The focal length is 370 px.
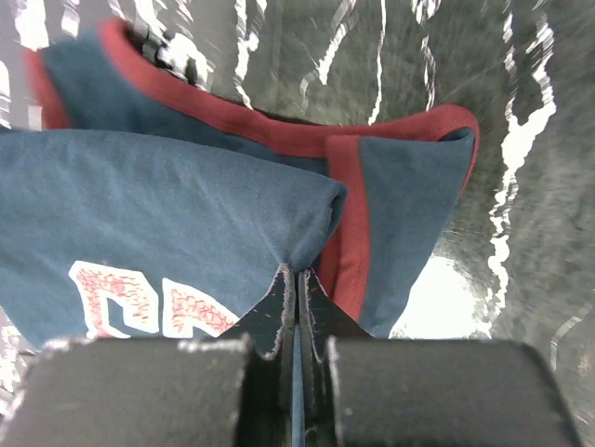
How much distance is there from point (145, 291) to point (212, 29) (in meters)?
0.151

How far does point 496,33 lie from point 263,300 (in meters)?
0.151

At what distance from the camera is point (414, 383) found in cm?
3.1

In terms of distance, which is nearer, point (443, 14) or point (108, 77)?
point (443, 14)

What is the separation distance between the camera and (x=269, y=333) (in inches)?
3.19

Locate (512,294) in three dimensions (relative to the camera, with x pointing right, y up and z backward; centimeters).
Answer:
(10.8, -3.4, -18.4)

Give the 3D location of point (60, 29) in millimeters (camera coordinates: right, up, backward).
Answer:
(-165, 136, -248)

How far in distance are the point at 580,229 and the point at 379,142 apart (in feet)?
0.329

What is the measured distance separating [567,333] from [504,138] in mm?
102

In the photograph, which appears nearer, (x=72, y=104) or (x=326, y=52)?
(x=326, y=52)

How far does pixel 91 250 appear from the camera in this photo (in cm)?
19.4

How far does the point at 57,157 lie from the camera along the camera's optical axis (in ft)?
0.577

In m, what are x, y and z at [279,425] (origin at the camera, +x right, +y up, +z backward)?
(-0.004, -0.035, -0.064)

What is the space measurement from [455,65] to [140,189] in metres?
0.155

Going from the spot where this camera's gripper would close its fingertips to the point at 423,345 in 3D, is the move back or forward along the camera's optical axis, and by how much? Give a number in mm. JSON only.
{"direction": "back", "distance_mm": 115}

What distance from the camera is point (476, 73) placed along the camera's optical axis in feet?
0.534

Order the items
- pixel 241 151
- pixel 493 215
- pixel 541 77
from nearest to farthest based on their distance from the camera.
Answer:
1. pixel 541 77
2. pixel 493 215
3. pixel 241 151

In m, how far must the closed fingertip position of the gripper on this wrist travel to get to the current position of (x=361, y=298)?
0.036

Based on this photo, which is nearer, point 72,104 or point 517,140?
point 517,140

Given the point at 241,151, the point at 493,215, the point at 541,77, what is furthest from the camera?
the point at 241,151

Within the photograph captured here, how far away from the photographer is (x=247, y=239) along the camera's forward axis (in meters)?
0.154

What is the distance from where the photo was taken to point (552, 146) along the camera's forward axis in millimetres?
160

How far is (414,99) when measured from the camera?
17.6 centimetres

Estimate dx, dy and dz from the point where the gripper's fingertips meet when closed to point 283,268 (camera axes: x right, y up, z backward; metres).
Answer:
(-0.005, 0.004, 0.009)

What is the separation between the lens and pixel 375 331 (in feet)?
0.597

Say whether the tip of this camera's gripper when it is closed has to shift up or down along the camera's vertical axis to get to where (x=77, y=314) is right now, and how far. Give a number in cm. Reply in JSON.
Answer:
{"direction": "down", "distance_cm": 3.4}

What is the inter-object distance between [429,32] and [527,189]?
0.280ft
